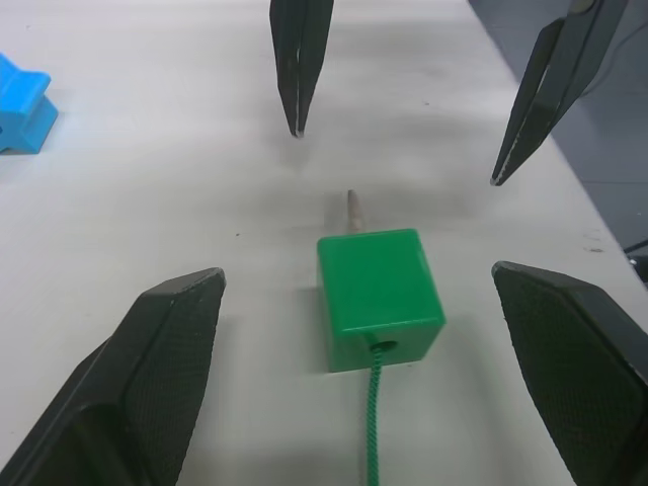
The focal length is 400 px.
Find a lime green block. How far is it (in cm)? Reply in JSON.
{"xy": [381, 299], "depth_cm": 9.9}
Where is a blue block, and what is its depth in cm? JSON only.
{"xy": [27, 115], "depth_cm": 16.2}
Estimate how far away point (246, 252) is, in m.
0.140
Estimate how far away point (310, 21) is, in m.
0.127
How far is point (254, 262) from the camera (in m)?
0.137
